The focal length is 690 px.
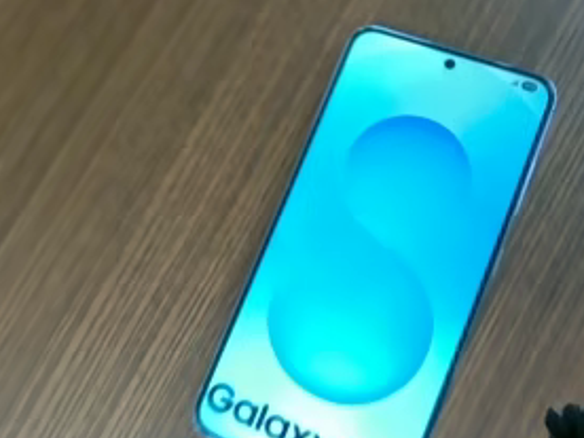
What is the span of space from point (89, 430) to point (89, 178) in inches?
3.42

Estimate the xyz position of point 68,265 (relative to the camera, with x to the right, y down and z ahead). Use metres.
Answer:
(-0.079, 0.016, 0.240)

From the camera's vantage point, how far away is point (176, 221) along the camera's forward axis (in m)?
0.237

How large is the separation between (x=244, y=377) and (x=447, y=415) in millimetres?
63

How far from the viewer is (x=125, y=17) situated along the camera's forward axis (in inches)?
9.95

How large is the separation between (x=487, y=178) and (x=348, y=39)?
0.226 ft

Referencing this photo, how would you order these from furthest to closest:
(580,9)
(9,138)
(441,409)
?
1. (9,138)
2. (580,9)
3. (441,409)

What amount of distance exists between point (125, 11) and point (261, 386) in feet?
0.477

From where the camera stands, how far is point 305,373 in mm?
214

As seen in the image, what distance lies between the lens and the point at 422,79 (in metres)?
0.224

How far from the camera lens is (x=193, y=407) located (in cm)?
22.6

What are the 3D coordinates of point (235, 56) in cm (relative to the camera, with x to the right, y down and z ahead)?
(-2.0, -5.9, 24.4)

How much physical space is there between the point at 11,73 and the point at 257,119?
99 mm

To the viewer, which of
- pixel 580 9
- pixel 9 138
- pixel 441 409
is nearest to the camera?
pixel 441 409

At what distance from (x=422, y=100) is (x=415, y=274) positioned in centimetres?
5.6

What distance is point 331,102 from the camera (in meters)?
0.227

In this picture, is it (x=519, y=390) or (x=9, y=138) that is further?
(x=9, y=138)

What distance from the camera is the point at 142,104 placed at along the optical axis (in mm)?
246

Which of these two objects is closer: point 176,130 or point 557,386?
point 557,386

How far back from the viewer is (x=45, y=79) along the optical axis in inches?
9.97

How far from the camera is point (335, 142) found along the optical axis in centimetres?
22.5

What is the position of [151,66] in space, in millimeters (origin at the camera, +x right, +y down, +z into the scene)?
(-52, -56, 248)

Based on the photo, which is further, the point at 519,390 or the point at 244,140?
the point at 244,140
